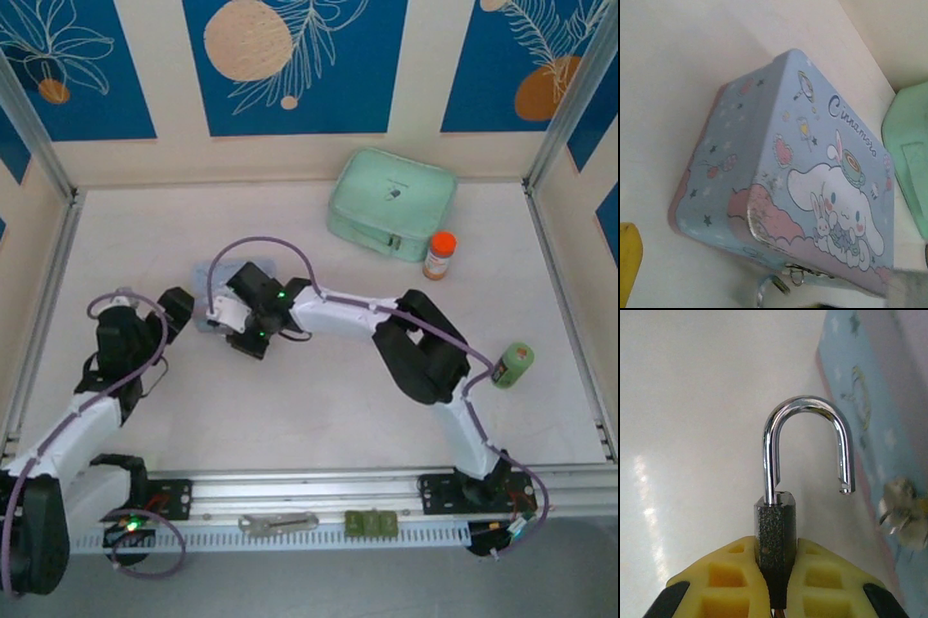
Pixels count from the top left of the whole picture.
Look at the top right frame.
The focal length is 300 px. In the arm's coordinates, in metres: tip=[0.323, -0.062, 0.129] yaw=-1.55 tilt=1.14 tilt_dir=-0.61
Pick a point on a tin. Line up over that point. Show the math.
Tin: pixel (790, 166)
Where the gripper would land: (624, 240)
Offset right in the image ≈ 0.051 m
Offset up in the image ≈ 0.039 m
Image right, in the arm's axes = (cos(yaw), sin(yaw)) = (cos(-1.55), sin(-1.55)) = (0.021, -1.000)
Image up, in the arm's axes = (-sin(yaw), cos(yaw)) = (1.000, 0.021)
Move = offset right · image right + offset up · image up = 0.051 · (0.021, -1.000) + 0.039 · (1.000, 0.021) = (0.040, -0.050) m
Target = tip + move = (0.323, -0.062) + (0.040, -0.050) = (0.363, -0.112) m
Length of the move = √(0.040² + (-0.050)²) = 0.064 m
Lined up before moving (within 0.02 m)? 0.064 ≥ 0.02, so no
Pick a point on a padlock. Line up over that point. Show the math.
Padlock: pixel (780, 284)
Where the gripper would land: (624, 240)
Offset right in the image ≈ 0.127 m
Offset up in the image ≈ -0.033 m
Image right, in the arm's axes = (cos(yaw), sin(yaw)) = (cos(-1.55), sin(-1.55)) = (0.021, -1.000)
Image up, in the arm's axes = (-sin(yaw), cos(yaw)) = (1.000, 0.021)
Move = offset right · image right + offset up · image up = 0.127 · (0.021, -1.000) + (-0.033) · (1.000, 0.021) = (-0.030, -0.128) m
Target = tip + move = (0.323, -0.062) + (-0.030, -0.128) = (0.293, -0.190) m
Length of the move = √((-0.030)² + (-0.128)²) = 0.131 m
Lined up before moving (within 0.02 m)? 0.131 ≥ 0.02, so no
